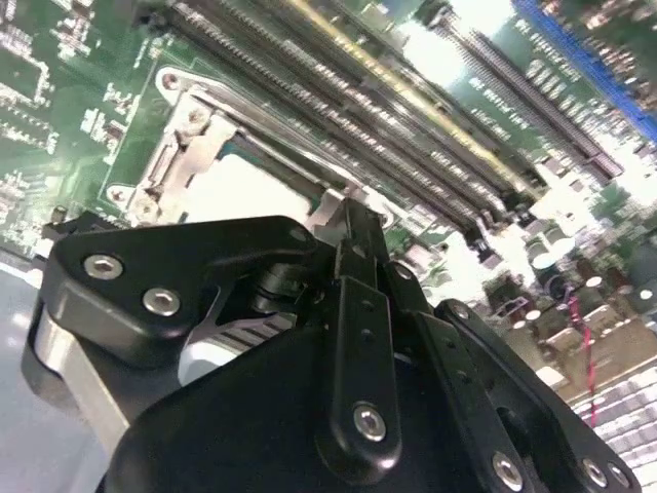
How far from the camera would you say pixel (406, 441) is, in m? Somewhere near 0.071 meters.
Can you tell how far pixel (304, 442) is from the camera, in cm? That's 6.3 centimeters.
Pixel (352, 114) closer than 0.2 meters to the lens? yes
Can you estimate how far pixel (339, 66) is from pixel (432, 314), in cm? About 8.6 centimeters.
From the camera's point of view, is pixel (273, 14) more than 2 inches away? yes
